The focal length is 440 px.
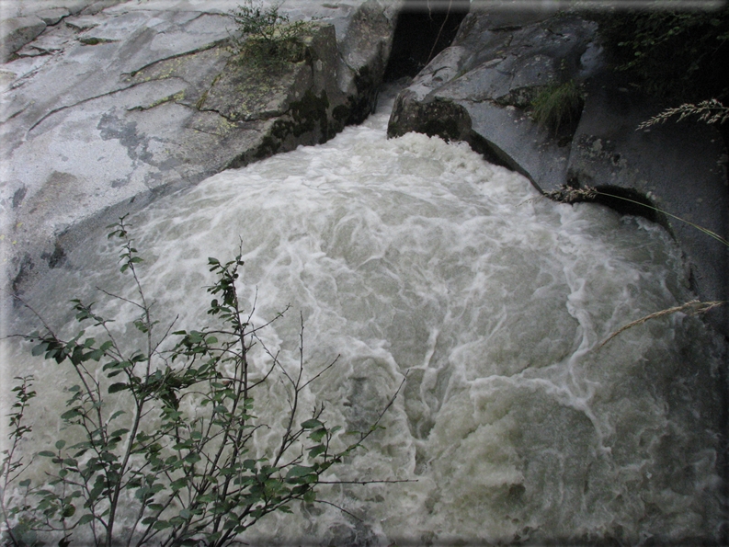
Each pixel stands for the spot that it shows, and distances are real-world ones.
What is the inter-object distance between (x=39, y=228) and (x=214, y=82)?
2520mm

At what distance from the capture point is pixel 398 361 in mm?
2709

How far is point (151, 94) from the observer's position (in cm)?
507

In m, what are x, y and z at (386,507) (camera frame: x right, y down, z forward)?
(0.11, 1.14, 2.15)

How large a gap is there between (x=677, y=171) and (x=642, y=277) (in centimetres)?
100

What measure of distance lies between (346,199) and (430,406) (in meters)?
1.93

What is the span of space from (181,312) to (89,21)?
635 centimetres

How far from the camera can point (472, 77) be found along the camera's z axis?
4.93m

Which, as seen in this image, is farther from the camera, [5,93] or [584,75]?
[5,93]

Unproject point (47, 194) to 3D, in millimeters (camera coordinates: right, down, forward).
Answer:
(-2869, -715, 3991)

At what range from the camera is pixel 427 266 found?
3231mm

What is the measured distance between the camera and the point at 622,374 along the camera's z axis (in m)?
2.47

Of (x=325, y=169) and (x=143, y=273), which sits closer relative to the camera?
(x=143, y=273)

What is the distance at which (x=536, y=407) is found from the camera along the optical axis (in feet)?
7.86

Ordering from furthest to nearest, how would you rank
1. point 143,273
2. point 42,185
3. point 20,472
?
point 42,185 → point 143,273 → point 20,472

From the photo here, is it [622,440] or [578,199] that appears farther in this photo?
[578,199]

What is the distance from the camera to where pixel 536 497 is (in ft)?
6.99

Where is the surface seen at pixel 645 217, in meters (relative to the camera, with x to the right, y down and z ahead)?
(2.21, -0.44, 3.47)

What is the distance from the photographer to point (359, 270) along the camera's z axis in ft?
10.5

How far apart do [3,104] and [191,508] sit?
5.87 metres

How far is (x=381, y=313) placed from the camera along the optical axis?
294cm

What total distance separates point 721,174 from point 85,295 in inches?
186

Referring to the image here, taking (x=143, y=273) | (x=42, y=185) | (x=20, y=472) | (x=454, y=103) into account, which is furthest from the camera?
(x=454, y=103)
